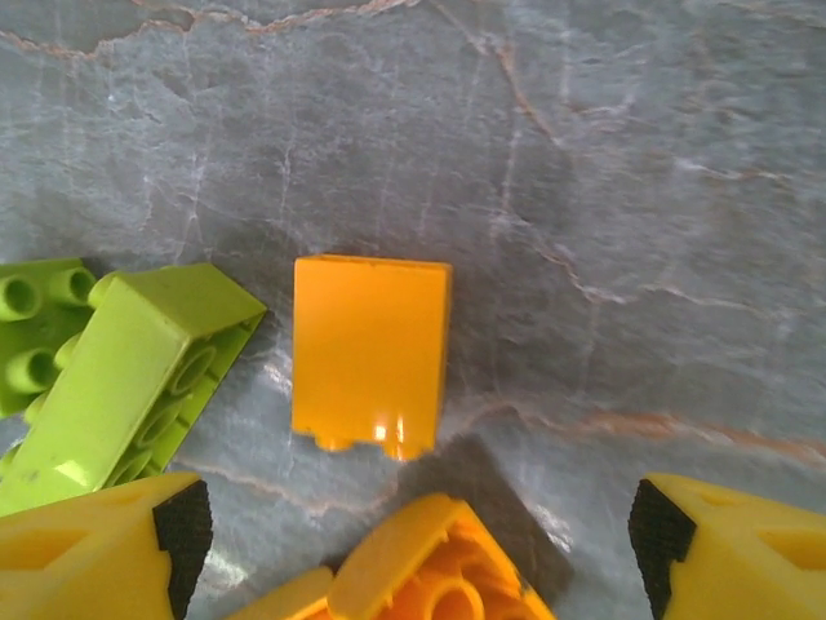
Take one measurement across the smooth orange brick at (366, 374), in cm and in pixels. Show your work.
Actual size ≈ 3.9 cm
Edges: (362, 442), (373, 259)
Size in the image = sqrt((373 - 362)^2 + (442 - 259)^2) = 183 px
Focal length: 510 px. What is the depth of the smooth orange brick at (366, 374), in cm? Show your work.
Depth = focal length * actual size / size in the image = 510 * 3.9 / 183 = 10.9 cm
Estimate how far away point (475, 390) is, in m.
0.12
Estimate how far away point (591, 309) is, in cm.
11.1
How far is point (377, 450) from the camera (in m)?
0.12
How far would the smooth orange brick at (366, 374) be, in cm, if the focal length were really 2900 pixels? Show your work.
Depth = focal length * actual size / size in the image = 2900 * 3.9 / 183 = 61.8 cm
